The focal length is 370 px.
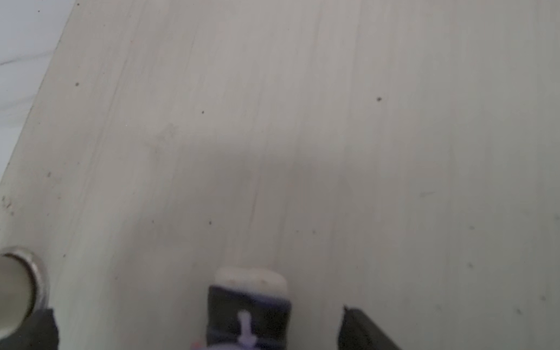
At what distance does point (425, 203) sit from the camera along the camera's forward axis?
12.7 cm

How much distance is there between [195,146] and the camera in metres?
0.128

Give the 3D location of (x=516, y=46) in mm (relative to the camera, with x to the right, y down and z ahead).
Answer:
(77, -42, 141)

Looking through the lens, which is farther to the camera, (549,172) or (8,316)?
(549,172)

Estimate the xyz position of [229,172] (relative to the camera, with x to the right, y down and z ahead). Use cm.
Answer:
(-1.8, -0.1, 12.7)

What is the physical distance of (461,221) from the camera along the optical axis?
4.99 inches

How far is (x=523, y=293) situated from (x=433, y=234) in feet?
0.080

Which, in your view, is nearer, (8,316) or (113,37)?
(8,316)

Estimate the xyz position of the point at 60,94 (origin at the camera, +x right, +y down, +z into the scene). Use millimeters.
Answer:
(-89, -30, 130)

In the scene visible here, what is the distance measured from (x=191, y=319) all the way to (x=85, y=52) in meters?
0.106

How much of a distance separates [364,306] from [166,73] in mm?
99

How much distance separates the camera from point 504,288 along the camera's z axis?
0.123 metres

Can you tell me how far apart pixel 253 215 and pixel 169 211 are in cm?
2.9

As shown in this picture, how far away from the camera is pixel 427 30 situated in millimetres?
141

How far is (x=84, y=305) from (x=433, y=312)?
0.105 m

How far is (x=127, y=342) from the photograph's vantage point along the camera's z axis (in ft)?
0.372

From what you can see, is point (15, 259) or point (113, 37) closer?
point (15, 259)

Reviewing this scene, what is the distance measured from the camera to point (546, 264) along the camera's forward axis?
125mm

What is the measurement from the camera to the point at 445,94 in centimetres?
13.6

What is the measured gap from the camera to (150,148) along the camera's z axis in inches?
5.00
